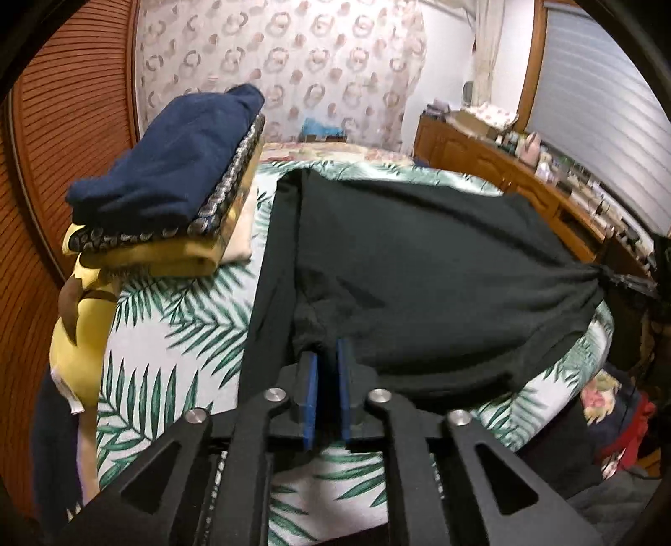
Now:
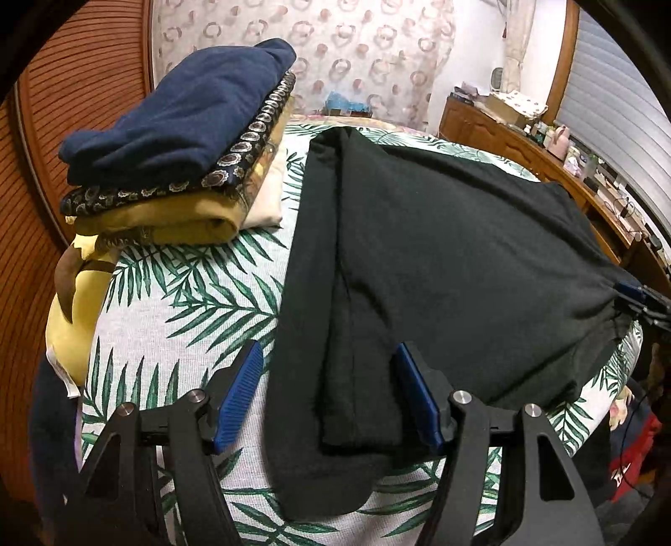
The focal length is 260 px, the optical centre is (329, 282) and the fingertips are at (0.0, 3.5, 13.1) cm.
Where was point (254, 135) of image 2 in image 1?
[227, 184]
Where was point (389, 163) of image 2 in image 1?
[344, 197]
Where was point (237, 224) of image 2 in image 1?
[216, 260]
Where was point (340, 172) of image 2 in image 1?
[300, 210]
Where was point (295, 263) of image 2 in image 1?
[262, 286]
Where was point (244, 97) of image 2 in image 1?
[217, 150]
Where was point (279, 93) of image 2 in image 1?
[249, 140]
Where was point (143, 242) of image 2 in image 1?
[142, 275]
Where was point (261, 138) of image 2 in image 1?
[232, 187]
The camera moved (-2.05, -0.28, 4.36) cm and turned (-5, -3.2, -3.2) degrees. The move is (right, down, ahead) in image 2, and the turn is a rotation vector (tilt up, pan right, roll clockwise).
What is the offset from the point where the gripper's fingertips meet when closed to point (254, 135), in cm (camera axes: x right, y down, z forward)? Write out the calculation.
Match in image 1: (227, 184)
Lens distortion: too large to triangulate
Estimated depth ≈ 16.5 cm
Right of the camera ≈ -5.6 cm
Down from the camera ≈ -10.9 cm
From the fingertips = (right, down, depth) − fingertips = (-5.6, -10.9, 16.5) − (0.0, 3.5, 13.1) = (-5.6, -14.4, 3.4) cm
Between the fingers? no
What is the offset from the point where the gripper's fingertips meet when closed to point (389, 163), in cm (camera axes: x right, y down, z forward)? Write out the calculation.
Match in image 1: (344, 197)
Lens distortion: too large to triangulate
Estimated depth ≈ 25.0 cm
Right of the camera ≈ 6.4 cm
Down from the camera ≈ -12.6 cm
From the fingertips = (right, down, depth) − fingertips = (6.4, -12.6, 25.0) − (0.0, 3.5, 13.1) = (6.4, -16.1, 11.9) cm
Between the fingers? no
